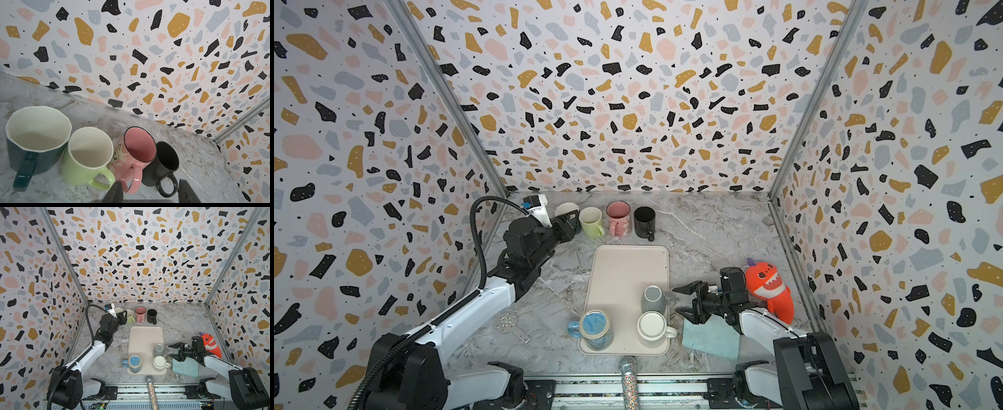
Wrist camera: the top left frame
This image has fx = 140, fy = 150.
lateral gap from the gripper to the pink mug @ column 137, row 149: Left: 3.3 centimetres.
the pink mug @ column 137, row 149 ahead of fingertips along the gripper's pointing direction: 22.9 centimetres.
